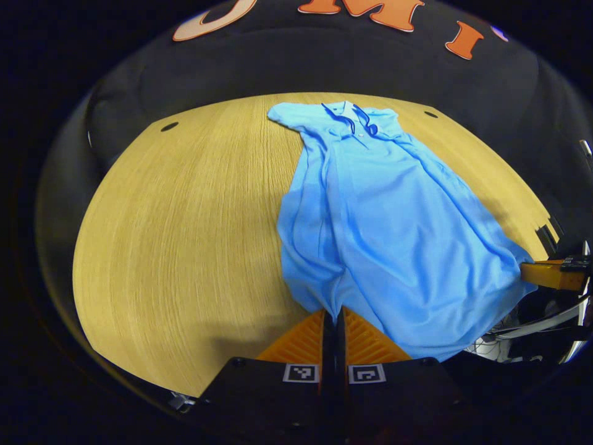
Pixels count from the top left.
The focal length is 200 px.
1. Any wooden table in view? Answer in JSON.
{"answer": true}
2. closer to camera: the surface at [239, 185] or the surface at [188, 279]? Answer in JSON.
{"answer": "surface at [188, 279]"}
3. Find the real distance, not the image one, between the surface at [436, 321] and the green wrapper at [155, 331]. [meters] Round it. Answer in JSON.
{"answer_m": null}
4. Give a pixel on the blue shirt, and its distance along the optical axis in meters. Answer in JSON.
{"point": [384, 216], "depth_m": 0.21}
